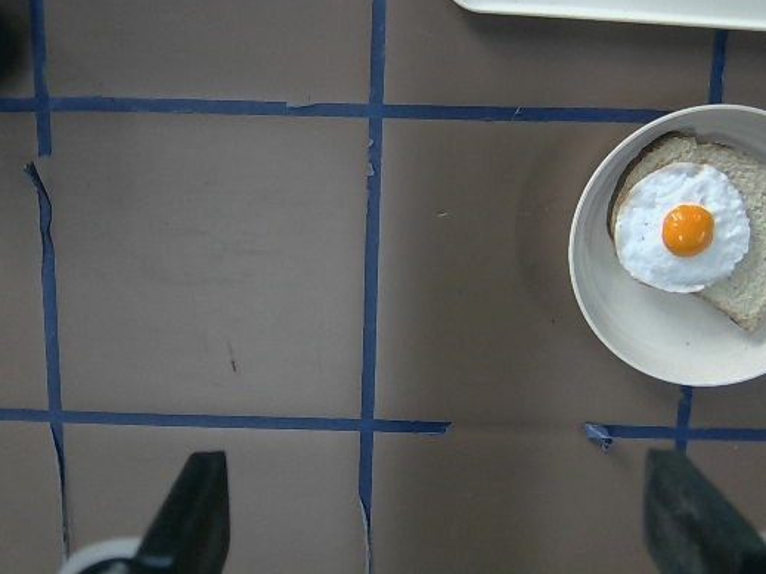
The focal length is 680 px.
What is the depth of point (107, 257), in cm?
50.9
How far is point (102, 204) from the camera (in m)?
0.503
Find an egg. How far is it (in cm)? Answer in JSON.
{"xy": [684, 226], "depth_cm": 46.5}
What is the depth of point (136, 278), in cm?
51.1
